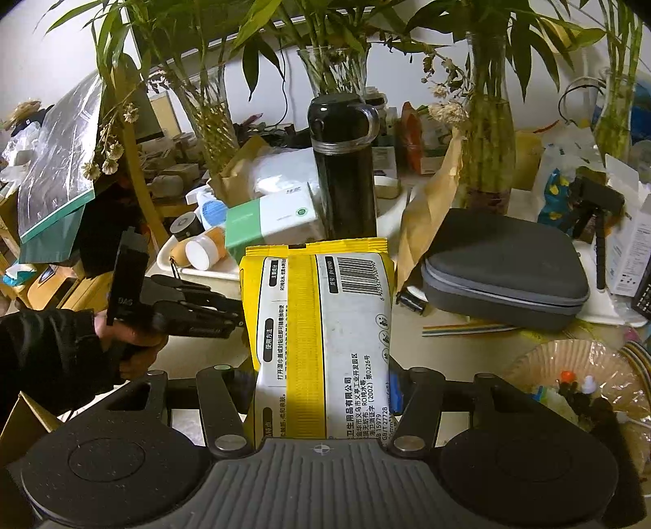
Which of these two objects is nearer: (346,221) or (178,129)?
(346,221)

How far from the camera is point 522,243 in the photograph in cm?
30.6

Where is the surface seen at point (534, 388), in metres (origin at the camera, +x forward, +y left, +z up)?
(0.252, -0.226, -0.112)

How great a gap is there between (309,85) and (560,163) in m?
0.828

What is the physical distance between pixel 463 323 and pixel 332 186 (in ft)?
0.733

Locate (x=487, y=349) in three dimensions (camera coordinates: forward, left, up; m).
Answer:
(0.311, -0.192, -0.077)

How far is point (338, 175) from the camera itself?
0.308 m

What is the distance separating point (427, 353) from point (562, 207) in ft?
1.019

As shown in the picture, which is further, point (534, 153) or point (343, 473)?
point (534, 153)

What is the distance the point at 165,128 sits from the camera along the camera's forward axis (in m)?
1.089

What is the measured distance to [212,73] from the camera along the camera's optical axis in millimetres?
410

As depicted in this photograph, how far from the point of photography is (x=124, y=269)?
0.242m

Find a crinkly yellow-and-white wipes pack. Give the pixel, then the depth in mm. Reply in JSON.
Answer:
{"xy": [321, 325], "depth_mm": 113}

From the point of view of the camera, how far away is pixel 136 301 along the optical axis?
260mm

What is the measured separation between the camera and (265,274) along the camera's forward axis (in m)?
0.131

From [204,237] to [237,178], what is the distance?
13.4 centimetres

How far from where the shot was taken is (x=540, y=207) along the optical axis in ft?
1.258

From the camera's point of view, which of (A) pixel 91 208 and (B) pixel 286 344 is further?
(A) pixel 91 208
